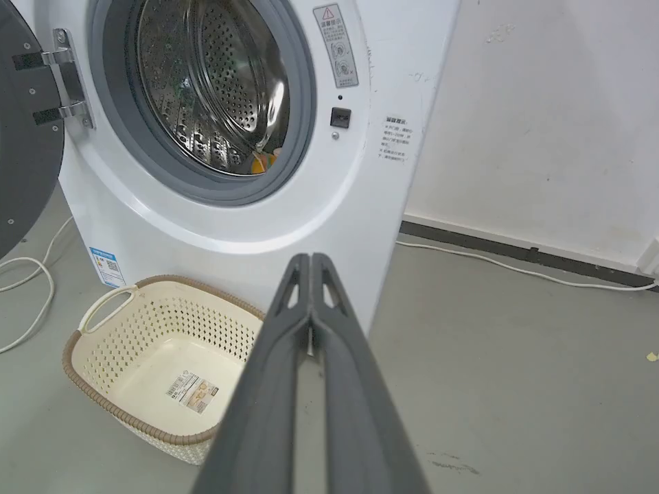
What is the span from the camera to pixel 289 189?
473 millimetres

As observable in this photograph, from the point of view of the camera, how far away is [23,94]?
0.41 metres

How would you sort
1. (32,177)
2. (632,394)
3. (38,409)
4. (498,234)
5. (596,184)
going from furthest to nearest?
(498,234) > (596,184) > (632,394) > (38,409) > (32,177)

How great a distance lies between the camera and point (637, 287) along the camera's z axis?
947 millimetres

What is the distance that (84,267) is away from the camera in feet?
2.68

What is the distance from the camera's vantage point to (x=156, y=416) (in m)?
0.55

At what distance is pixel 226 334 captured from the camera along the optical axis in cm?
64.0

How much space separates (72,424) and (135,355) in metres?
0.14

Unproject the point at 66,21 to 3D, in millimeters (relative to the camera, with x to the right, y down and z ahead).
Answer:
(-363, -313, 418)

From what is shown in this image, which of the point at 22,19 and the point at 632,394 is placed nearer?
the point at 22,19

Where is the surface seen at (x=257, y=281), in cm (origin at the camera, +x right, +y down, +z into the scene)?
(-12.5, 6.0, 57.5)

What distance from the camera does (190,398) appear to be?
0.59 m

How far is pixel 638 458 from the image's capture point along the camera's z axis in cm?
59.9

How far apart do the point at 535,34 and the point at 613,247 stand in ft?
1.92

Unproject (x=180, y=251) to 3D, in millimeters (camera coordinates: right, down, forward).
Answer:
(-272, 8, 590)

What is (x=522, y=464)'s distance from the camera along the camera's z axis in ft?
1.89

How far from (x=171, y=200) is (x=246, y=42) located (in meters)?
0.43

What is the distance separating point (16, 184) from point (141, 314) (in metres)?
0.29

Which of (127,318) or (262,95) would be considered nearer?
(127,318)

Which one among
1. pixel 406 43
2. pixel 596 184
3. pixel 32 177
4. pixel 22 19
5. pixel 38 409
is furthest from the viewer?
pixel 596 184

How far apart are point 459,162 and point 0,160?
3.064 ft

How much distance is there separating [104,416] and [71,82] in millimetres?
547
